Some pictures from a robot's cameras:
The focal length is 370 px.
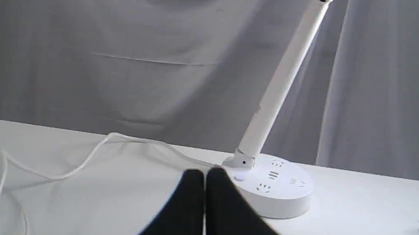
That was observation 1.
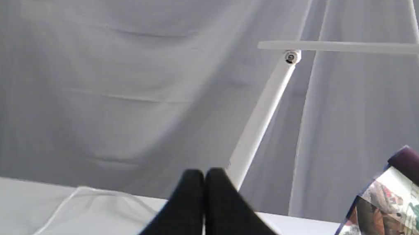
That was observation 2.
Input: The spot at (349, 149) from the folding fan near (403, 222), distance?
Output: About 109 centimeters apart.
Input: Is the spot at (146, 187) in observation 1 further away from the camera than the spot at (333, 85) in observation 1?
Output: No.
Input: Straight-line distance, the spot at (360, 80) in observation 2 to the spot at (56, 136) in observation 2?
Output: That's roughly 121 centimeters.
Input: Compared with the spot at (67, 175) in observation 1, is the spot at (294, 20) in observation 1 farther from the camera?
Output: Yes.
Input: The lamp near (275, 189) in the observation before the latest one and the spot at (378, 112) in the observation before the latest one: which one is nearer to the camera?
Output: The lamp near (275, 189) in the observation before the latest one is nearer the lens.
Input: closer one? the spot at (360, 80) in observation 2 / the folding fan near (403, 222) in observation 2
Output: The closer one is the folding fan near (403, 222) in observation 2.
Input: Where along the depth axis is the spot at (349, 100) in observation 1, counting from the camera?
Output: 143 centimeters, roughly.
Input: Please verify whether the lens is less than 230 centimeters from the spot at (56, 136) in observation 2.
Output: Yes.
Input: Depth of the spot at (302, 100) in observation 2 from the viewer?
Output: About 143 centimeters.
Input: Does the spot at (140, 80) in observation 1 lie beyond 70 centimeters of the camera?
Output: Yes.
